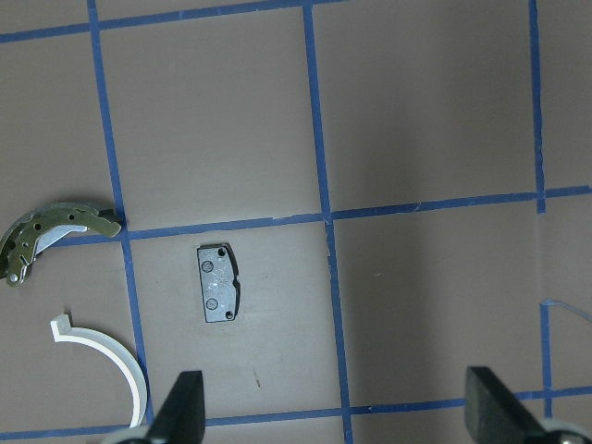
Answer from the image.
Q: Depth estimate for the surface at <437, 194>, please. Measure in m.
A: Approximately 0.487 m.
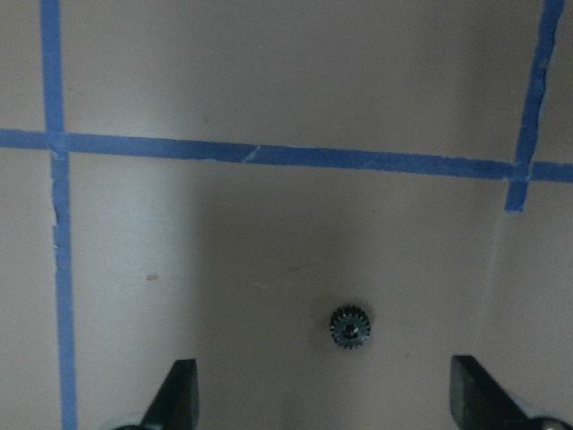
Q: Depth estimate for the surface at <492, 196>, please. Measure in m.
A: Approximately 0.215 m.
